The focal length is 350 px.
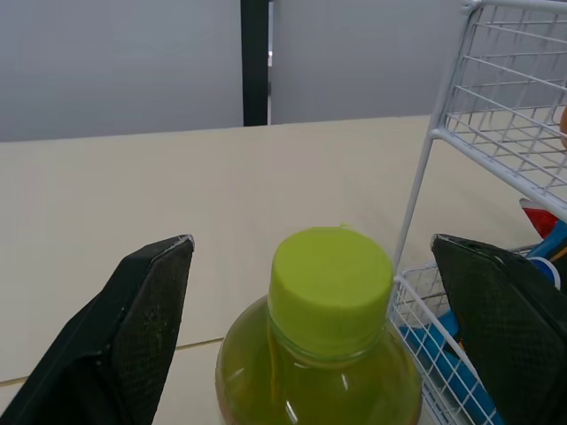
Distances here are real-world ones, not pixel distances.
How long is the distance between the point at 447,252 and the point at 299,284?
4.7 cm

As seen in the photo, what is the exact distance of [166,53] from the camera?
0.599 metres

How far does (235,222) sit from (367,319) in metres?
0.284

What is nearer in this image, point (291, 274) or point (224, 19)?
point (291, 274)

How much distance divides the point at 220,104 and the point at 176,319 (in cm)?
65.2

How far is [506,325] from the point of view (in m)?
0.070

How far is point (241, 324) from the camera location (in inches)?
4.04

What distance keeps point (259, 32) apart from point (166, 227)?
1.467ft

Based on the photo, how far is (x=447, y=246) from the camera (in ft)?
0.305

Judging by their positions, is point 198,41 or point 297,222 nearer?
point 297,222

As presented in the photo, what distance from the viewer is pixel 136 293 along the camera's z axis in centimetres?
6.5

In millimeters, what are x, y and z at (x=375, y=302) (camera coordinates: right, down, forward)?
(18, 18, 71)

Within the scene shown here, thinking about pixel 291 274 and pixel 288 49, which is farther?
pixel 288 49

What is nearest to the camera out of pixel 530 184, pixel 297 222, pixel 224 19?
pixel 530 184

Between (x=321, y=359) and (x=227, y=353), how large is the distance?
34 millimetres

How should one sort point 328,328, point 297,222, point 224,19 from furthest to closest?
point 224,19 > point 297,222 > point 328,328

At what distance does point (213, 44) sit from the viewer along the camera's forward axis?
2.028ft

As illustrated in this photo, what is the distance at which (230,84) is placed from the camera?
66.7cm

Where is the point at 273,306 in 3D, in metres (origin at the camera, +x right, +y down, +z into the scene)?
(-0.003, 0.021, 0.077)

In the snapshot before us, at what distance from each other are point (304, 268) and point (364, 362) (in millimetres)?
29

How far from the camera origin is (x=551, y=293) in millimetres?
65

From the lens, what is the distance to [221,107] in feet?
2.253

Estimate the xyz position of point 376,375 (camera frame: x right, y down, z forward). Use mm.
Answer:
(22, 40, 85)
